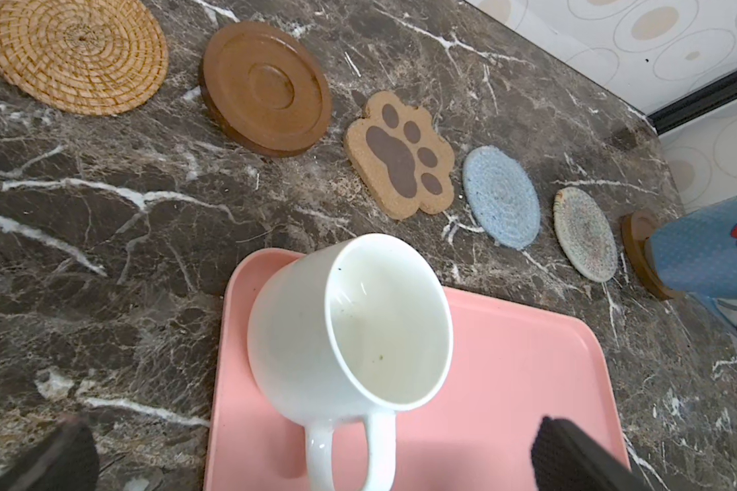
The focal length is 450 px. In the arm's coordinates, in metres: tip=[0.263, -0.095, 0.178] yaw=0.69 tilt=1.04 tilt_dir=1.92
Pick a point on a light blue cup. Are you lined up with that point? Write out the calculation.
Light blue cup: pixel (716, 253)
Spot straight below the gripper: (141, 452)
Error right in the image: about 0.382 m
Error up in the image: about 0.124 m
Image right, in the arm's axes = (cos(yaw), sin(yaw)) = (cos(0.69), sin(0.69)) = (0.771, 0.637)
Image up, in the arm's axes = (-sin(yaw), cos(yaw)) = (-0.637, 0.771)
Move = error right * image right + error up * image up = 0.382 * (0.771, 0.637) + 0.124 * (-0.637, 0.771) = (0.216, 0.339) m
New position = tip + move = (0.263, -0.095) + (0.216, 0.339) = (0.479, 0.244) m
Length of the move = sqrt(0.216^2 + 0.339^2) = 0.402 m
Lined up (within 0.02 m)? 0.402 >= 0.02, so no
